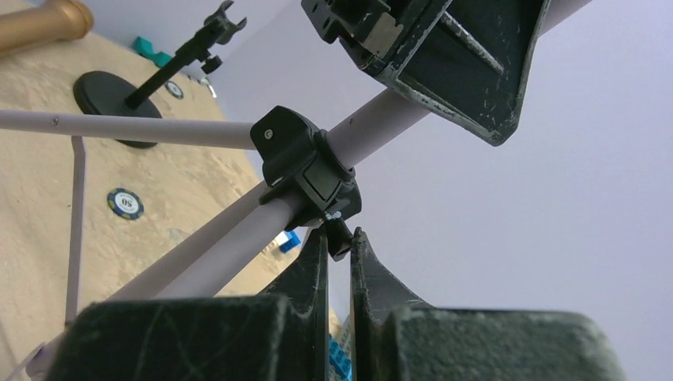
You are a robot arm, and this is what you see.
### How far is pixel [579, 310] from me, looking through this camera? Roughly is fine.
22 inches

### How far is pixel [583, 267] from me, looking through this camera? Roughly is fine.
22 inches

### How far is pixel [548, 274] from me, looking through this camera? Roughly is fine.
23 inches

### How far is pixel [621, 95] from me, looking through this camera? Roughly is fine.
22 inches

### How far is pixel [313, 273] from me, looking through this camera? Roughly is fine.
4 inches

